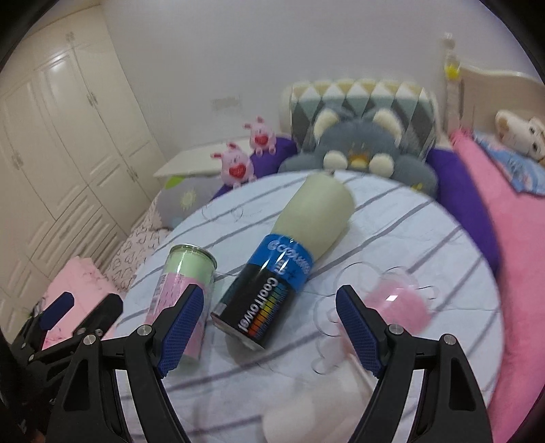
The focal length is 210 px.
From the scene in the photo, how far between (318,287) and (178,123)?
1.718m

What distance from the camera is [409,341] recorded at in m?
0.064

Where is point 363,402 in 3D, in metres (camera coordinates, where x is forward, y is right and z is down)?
(0.130, 0.087, 0.154)

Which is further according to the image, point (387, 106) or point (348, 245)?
point (387, 106)

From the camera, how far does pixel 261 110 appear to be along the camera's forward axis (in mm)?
1113

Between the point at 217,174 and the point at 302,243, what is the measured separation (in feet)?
3.336

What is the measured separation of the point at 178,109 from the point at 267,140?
102.6 cm

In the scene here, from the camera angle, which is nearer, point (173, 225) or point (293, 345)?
point (293, 345)

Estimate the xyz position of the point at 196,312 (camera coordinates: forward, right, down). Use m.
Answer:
(0.107, -0.041, 0.044)

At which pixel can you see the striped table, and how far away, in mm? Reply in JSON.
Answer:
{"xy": [425, 218], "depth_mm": 246}

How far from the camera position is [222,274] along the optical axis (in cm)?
28.1

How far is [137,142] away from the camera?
1.509 metres

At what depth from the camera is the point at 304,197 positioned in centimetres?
24.3

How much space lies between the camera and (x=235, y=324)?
168 millimetres

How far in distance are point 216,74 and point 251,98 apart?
293 millimetres

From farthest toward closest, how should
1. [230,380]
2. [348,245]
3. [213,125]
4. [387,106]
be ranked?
[213,125] → [387,106] → [348,245] → [230,380]

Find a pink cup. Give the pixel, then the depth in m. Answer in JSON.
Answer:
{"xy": [396, 303], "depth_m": 0.138}

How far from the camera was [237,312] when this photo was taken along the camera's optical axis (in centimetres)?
17.4

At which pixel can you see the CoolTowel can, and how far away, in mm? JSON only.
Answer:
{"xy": [272, 289], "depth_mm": 188}

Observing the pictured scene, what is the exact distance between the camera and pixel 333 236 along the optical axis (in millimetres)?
246
